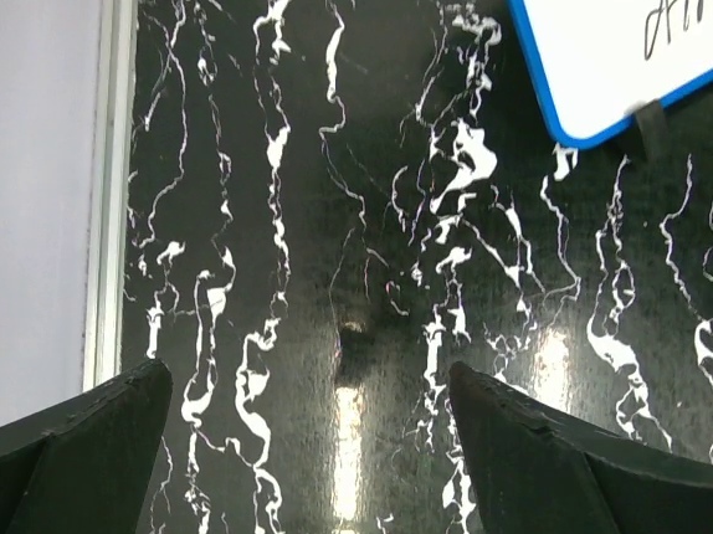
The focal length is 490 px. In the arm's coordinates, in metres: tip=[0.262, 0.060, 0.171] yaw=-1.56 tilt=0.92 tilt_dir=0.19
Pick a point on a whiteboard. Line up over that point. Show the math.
Whiteboard: at (601, 56)
Going straight down, the gripper lands at: (371, 343)
Offset right in the picture ≈ 0.118 m
Offset up in the picture ≈ 0.145 m
Picture right, in the arm's axes = (cos(yaw), sin(yaw)) = (cos(-1.56), sin(-1.56)) = (0.011, -1.000)
Picture up, in the arm's axes = (-sin(yaw), cos(yaw)) = (1.000, 0.011)
Move = offset right * picture right + offset up * picture up = 0.118 * (0.011, -1.000) + 0.145 * (1.000, 0.011) = (0.146, -0.116) m
New position = tip + move = (0.262, 0.060) + (0.146, -0.116) = (0.408, -0.056) m
Length of the move = sqrt(0.146^2 + (-0.116)^2) = 0.186 m
Lined up before moving (within 0.02 m)? 0.186 >= 0.02, so no
